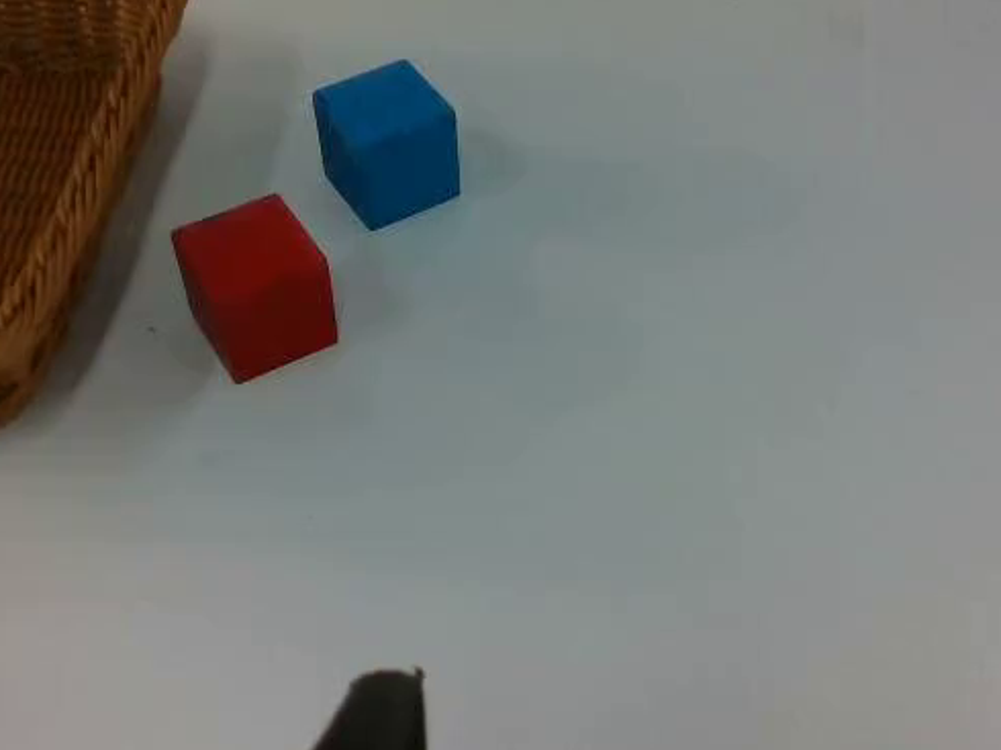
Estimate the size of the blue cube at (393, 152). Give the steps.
Physical size ≈ 6.8 cm
Endpoints: (364, 71), (415, 214)
Apparent size = √((415 − 364)² + (214 − 71)²) = 152 px
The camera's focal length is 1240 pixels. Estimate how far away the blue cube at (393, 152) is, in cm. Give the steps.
Depth = focal length × physical size ÷ apparent size = 1240 × 6.8 ÷ 152 = 55.5 cm
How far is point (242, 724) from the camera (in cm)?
42.0
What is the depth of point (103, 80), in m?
0.643
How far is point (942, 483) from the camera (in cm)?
47.7
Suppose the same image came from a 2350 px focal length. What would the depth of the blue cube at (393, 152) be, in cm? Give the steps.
Depth = focal length × physical size ÷ apparent size = 2350 × 6.8 ÷ 152 = 105.1 cm
